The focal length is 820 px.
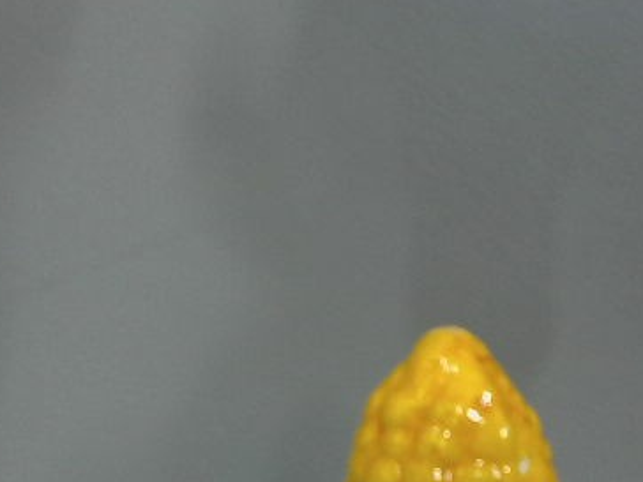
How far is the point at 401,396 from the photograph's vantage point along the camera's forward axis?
15.9 centimetres

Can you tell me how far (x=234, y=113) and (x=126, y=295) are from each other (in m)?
0.067

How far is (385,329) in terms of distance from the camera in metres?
0.244

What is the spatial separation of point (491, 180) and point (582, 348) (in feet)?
0.181

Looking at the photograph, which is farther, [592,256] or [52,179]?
[52,179]

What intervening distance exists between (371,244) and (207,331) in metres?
0.059

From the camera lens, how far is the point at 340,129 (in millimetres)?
239

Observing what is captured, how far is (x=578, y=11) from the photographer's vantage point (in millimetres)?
220

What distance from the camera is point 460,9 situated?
0.227 metres

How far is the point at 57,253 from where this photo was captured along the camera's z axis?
0.864 ft

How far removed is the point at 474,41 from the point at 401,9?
2.2cm

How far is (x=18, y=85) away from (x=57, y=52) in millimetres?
17

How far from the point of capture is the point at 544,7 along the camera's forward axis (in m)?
0.222

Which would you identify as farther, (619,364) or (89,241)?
(89,241)

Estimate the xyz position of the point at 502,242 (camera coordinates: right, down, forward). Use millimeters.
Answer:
(52, 1, 233)

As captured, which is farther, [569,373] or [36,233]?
[36,233]

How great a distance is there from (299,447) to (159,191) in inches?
3.56

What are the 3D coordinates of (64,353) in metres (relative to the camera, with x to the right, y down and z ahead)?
(-0.082, 0.036, 0.268)

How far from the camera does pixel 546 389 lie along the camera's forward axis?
0.236 metres

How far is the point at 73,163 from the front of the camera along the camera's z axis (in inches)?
10.16

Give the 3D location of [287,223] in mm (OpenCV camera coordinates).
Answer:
(-10, -5, 246)
